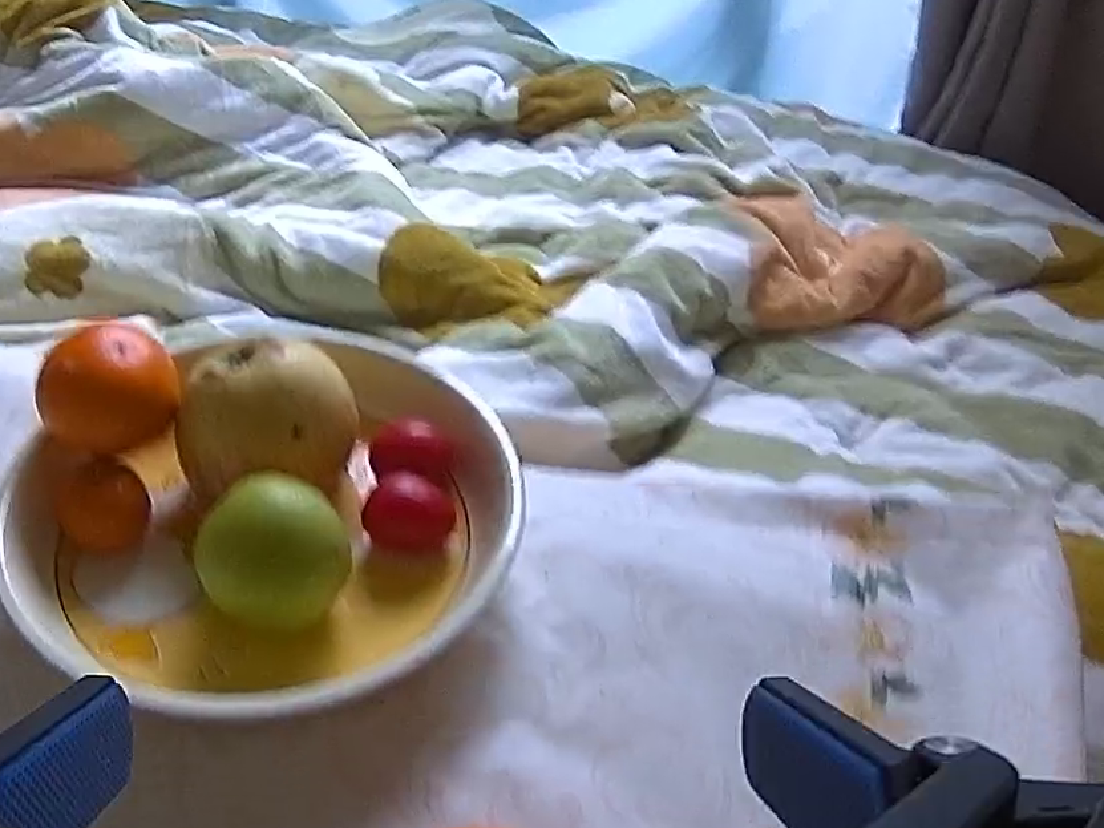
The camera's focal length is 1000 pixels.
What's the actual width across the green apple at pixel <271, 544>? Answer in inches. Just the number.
2.0

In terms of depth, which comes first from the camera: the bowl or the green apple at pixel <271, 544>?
green apple

